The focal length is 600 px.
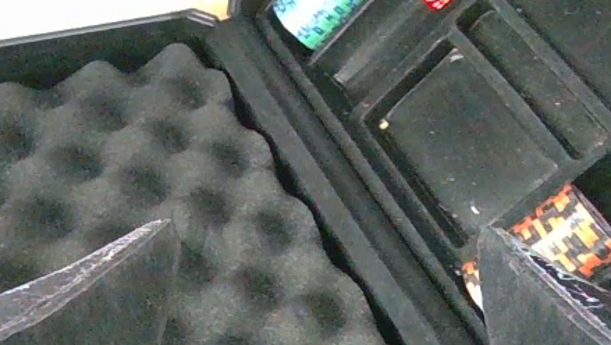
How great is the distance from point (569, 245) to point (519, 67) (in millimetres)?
105

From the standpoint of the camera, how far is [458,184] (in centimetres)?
32.9

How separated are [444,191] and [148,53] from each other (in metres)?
0.19

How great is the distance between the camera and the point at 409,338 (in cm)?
28.2

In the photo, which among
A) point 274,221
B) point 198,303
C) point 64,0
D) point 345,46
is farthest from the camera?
point 64,0

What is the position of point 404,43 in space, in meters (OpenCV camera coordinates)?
(0.059, -0.076, 0.349)

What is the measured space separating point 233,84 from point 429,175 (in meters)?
0.13

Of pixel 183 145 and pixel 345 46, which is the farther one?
pixel 345 46

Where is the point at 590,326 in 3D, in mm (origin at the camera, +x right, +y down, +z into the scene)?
(40, 22, 81)

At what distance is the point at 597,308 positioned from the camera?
0.292 feet

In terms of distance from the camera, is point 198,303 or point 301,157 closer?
point 198,303

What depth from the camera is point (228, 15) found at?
373mm

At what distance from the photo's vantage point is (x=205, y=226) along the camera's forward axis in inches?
12.14

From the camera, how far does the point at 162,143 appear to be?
332mm

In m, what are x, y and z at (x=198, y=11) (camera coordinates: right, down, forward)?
(-0.065, -0.099, 0.373)

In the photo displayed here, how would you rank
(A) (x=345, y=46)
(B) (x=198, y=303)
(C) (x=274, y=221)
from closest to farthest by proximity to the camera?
1. (B) (x=198, y=303)
2. (C) (x=274, y=221)
3. (A) (x=345, y=46)

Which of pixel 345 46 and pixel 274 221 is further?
pixel 345 46

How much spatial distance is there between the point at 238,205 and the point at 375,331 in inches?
3.77

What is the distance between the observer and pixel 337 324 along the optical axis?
0.968 ft

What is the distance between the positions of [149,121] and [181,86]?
34 mm

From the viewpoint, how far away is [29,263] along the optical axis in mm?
277

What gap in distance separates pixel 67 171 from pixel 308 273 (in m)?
0.13

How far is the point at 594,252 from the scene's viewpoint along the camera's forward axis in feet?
0.84
